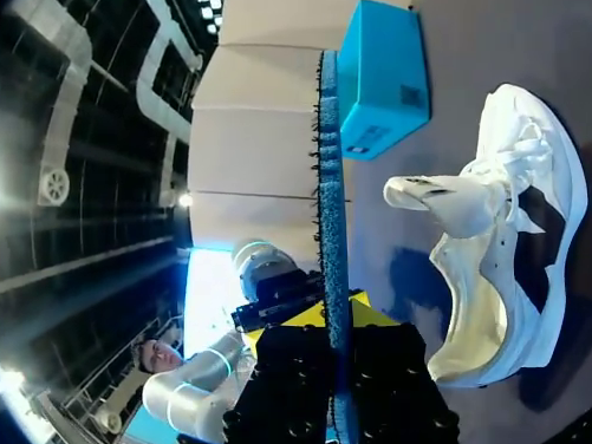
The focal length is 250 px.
Q1. Estimate how far from the lens pixel 234,8 is. Report lengths in centimeters. A rough figure will do.
A1. Approx. 164 centimeters.

Q2. Which is farther away in this picture, pixel 261,320 or pixel 440,324?
A2. Pixel 440,324.

Q3. Which lies at the greater depth: pixel 345,413 or pixel 422,243?
A3. Pixel 422,243.

Q4. Tell me how far into the scene pixel 300,117 sits, measured from the camera. Report lengths in centimeters. A rough figure will do.
A4. Approx. 178 centimeters.

Q5. Work out how far pixel 271,306 is from the camera's viewpoint. Report lengths in centimeters. A rough figure will do.
A5. Approx. 27 centimeters.

